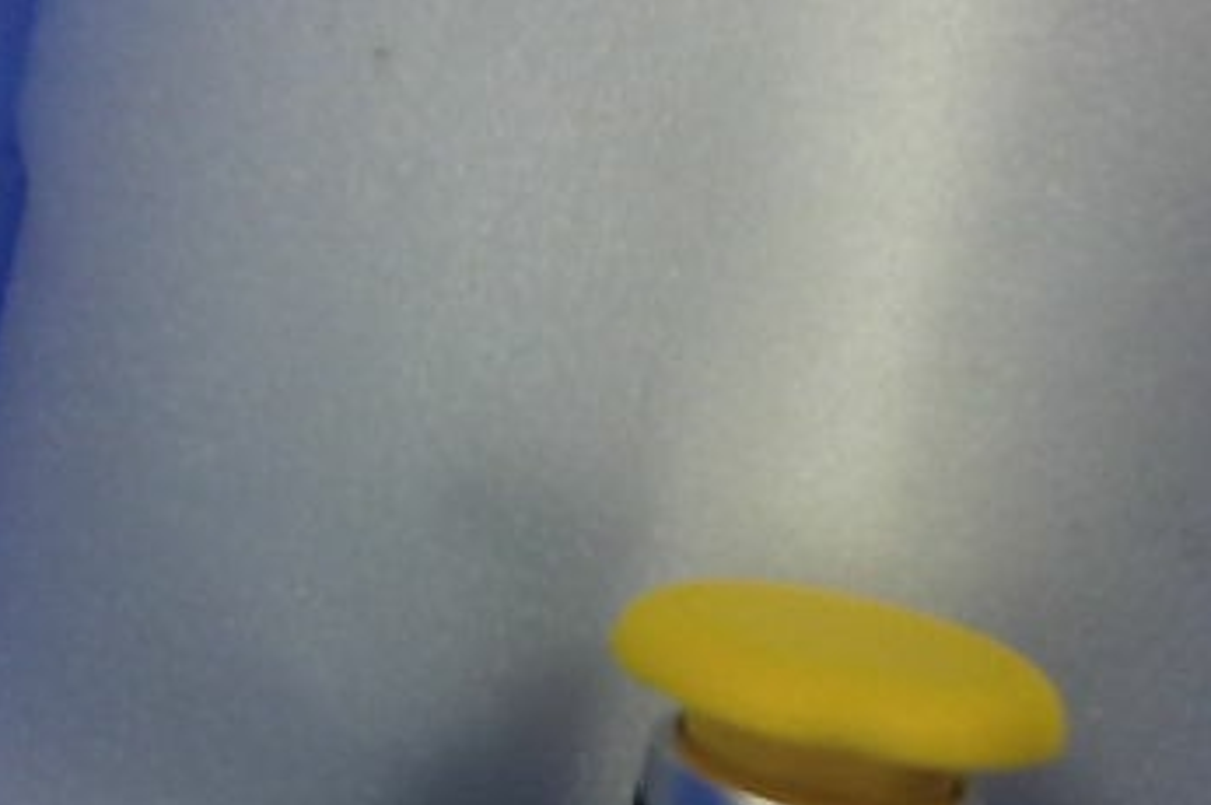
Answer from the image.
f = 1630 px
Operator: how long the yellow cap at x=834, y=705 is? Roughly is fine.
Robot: 0.04 metres.
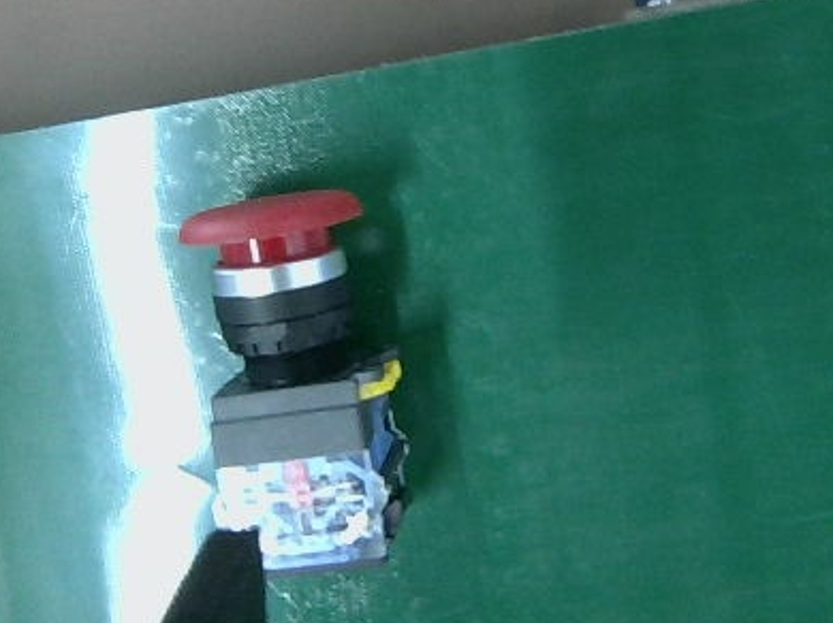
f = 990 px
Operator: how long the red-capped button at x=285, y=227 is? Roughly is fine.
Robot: 0.04 metres.
